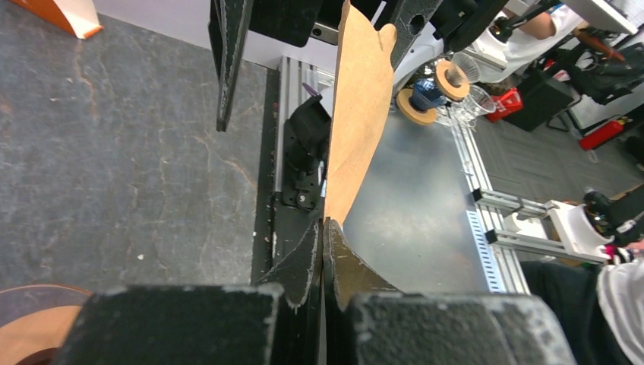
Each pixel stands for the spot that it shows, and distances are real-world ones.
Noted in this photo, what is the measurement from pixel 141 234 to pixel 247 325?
1.619 ft

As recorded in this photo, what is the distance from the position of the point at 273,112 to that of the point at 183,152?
211 millimetres

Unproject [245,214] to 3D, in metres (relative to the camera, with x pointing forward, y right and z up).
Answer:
(0.535, -0.133, -0.050)

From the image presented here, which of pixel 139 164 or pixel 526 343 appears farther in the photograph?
pixel 139 164

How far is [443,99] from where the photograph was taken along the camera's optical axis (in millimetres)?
881

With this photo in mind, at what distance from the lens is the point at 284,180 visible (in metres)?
0.592

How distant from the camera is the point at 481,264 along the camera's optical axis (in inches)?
27.86

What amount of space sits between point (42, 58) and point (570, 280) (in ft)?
4.322

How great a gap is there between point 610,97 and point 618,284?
10.776ft

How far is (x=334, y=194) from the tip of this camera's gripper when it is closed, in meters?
0.015

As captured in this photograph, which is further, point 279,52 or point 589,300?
point 589,300

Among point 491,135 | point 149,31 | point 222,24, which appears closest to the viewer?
point 222,24

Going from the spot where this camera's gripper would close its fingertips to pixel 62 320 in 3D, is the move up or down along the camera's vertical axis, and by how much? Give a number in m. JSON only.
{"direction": "down", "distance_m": 0.092}

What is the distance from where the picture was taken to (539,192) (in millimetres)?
2590

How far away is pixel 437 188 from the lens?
77.8 cm

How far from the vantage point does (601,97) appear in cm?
319.9

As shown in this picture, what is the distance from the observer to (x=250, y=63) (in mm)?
731

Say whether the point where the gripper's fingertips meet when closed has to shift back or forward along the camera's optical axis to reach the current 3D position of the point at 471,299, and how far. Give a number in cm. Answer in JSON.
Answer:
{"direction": "back", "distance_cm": 11.6}

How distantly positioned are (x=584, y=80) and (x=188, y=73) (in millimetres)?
3840

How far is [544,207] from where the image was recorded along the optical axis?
892 mm

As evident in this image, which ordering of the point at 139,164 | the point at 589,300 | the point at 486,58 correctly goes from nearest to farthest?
the point at 139,164, the point at 589,300, the point at 486,58

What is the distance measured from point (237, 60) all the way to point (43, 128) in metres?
0.481

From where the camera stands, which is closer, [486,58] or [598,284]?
[598,284]

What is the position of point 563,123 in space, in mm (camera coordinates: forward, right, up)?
(3566, 2589, 654)

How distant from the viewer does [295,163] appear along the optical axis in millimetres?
598

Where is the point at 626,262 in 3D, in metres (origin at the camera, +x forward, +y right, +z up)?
(0.940, 0.867, -0.230)

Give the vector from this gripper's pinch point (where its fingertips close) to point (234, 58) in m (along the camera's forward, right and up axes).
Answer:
(0.007, -0.043, 0.078)
